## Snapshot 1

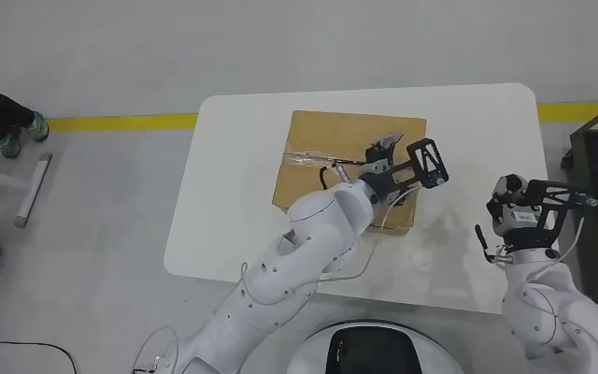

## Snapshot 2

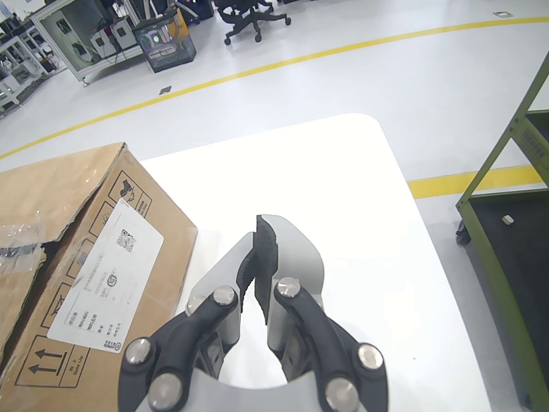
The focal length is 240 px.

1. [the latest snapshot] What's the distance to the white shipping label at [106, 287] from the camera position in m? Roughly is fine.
around 0.21 m
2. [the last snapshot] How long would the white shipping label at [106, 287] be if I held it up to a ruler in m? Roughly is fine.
around 0.13 m
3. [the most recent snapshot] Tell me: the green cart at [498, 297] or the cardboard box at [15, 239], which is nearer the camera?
the cardboard box
